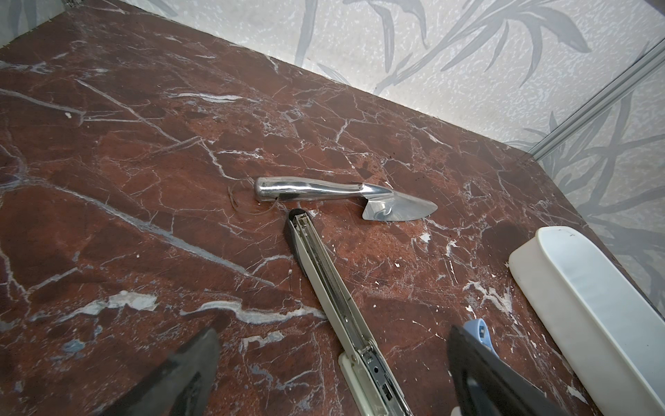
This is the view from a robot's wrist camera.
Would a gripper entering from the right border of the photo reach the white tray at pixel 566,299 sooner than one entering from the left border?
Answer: yes
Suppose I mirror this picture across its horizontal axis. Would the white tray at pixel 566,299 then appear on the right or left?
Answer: right
